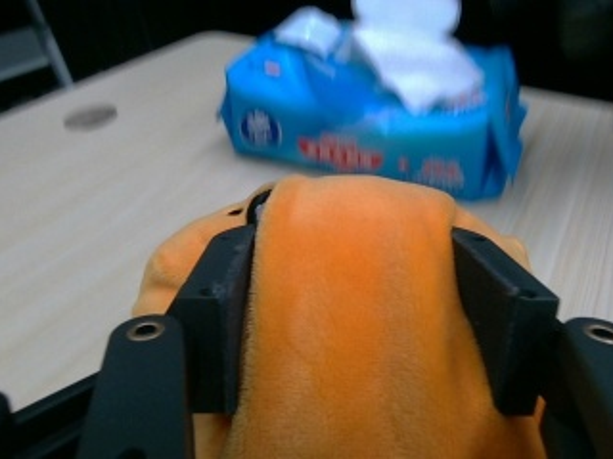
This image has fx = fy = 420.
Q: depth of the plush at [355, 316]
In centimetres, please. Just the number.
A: 8.3
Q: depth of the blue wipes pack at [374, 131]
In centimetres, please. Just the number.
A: 25.9
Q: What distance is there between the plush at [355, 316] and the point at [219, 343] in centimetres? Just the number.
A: 2.8
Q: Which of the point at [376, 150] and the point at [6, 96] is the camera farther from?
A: point at [6, 96]
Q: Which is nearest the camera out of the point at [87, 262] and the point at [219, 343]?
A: point at [219, 343]
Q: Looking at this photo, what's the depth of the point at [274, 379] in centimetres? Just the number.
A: 7.8
